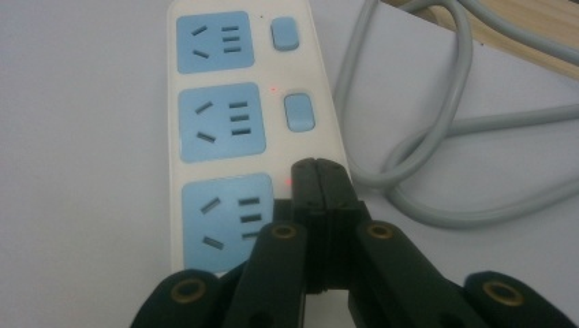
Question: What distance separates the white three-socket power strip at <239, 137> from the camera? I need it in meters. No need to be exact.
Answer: Estimated at 0.12 m.

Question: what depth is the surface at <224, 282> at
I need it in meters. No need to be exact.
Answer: It's 0.06 m away.

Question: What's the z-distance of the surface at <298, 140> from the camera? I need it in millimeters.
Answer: That's 122 mm.

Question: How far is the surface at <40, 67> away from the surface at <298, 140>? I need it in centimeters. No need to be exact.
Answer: Estimated: 16 cm.

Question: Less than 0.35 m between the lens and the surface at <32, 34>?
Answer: Yep

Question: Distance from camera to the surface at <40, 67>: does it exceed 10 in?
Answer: Nope

